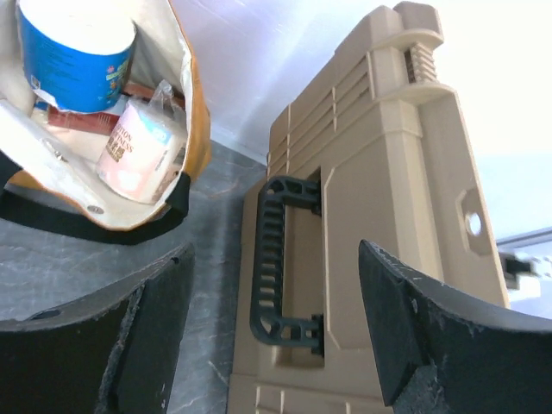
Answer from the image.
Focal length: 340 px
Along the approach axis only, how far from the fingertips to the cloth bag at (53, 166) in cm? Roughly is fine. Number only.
14
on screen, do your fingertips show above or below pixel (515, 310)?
above
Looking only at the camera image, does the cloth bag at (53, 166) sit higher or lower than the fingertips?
higher
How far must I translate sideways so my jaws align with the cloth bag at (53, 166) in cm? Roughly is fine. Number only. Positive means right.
-20
